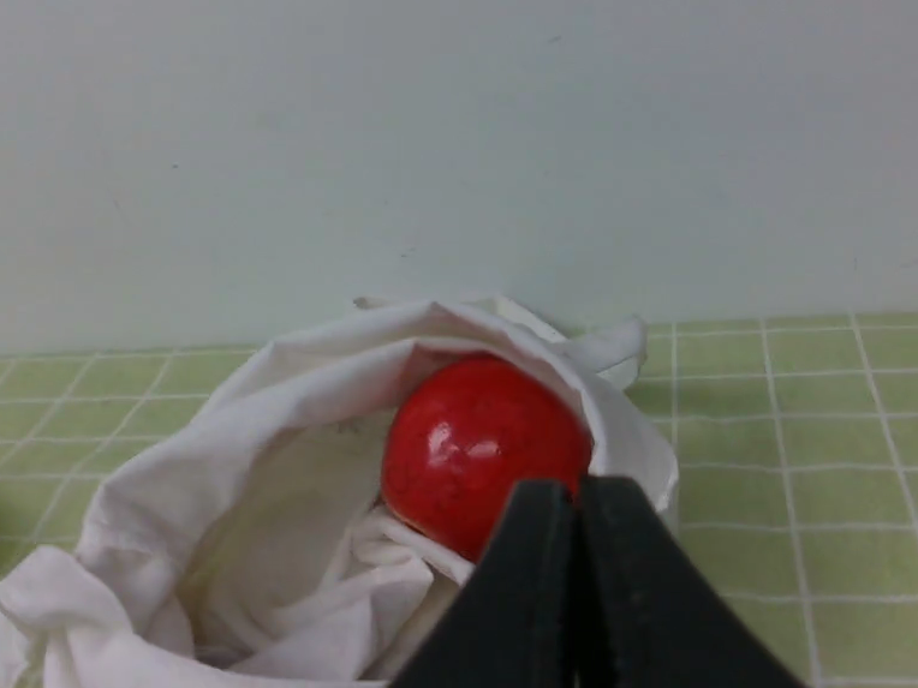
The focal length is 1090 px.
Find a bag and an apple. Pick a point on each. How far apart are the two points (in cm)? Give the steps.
Bag: at (228, 521), depth ≈ 42.3 cm
Apple: at (468, 449), depth ≈ 40.8 cm
Difference in the image plane ≈ 9.8 cm
Depth difference = 42.3 - 40.8 = 1.5 cm
Total distance = √(difference in the image plane² + depth difference²) = √(9.8² + 1.5²) = 9.9 cm
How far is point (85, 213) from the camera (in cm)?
65.2
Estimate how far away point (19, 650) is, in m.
0.374
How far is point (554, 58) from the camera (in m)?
0.576
